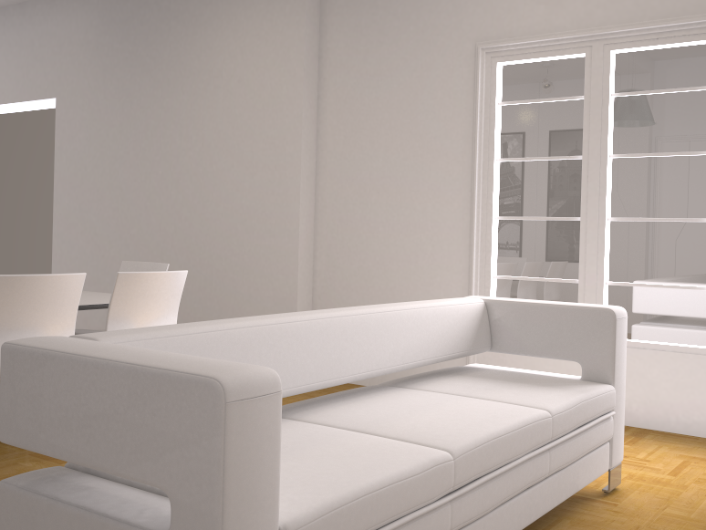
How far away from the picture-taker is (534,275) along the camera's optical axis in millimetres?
5449

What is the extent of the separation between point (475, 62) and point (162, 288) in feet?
8.90

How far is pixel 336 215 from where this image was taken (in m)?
6.37

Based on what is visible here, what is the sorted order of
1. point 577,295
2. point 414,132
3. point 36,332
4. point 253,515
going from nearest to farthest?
1. point 253,515
2. point 36,332
3. point 577,295
4. point 414,132

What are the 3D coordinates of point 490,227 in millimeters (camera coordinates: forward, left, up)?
(5589, -955, 260)

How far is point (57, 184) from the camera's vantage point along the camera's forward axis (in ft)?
26.9

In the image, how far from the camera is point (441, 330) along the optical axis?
3.57 meters

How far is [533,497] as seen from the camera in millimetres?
2909

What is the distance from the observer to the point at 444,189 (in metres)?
5.79

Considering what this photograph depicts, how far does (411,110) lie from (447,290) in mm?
1355

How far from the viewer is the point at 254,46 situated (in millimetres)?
6621

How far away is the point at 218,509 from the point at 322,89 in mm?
5157

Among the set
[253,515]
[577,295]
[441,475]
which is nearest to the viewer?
[253,515]

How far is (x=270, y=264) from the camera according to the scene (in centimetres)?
654

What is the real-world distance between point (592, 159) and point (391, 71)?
173 cm

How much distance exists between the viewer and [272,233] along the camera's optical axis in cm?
653

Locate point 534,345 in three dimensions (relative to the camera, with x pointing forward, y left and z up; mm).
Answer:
(3823, -865, -381)

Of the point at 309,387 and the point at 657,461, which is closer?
the point at 309,387

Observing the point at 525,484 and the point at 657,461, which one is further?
the point at 657,461

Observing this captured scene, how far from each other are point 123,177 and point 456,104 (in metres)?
3.45

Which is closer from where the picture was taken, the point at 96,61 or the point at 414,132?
the point at 414,132

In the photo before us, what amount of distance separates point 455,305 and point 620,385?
84 centimetres

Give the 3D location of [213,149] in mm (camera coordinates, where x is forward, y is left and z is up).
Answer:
(6905, 1181, 986)
